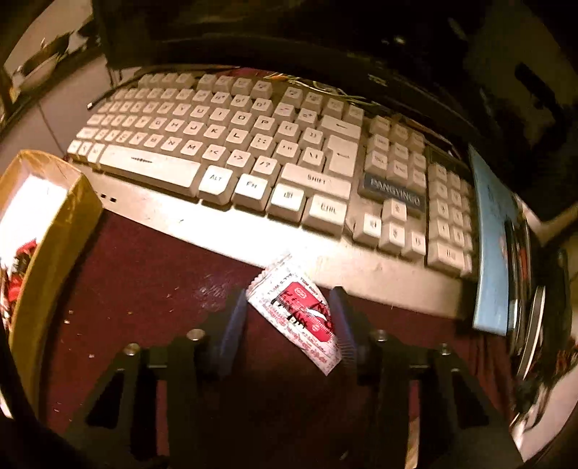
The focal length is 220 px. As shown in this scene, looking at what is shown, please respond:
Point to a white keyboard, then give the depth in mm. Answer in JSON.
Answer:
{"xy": [231, 159], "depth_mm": 137}

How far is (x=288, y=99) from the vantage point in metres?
0.158

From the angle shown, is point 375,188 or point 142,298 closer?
point 142,298

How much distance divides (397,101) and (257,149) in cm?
14.2

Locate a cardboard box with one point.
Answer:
(54, 231)

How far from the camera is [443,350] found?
0.066m

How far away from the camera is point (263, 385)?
0.103 metres

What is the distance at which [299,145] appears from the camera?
0.482 feet

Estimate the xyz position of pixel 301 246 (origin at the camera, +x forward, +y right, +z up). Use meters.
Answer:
(0.139, 0.009, -0.005)

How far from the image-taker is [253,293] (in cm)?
12.1

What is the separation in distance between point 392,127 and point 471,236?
11.9cm

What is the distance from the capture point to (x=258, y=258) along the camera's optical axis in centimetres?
13.4

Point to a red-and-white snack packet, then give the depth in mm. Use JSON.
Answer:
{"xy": [297, 314], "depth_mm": 117}

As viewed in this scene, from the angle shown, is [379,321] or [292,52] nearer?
[379,321]

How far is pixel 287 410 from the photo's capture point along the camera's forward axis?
0.097m

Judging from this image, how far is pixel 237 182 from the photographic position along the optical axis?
0.454 ft

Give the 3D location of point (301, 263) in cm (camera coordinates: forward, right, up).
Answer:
(13.5, 0.9, -1.5)

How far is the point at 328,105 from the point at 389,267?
5.41 inches

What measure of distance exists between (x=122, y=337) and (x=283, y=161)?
157mm
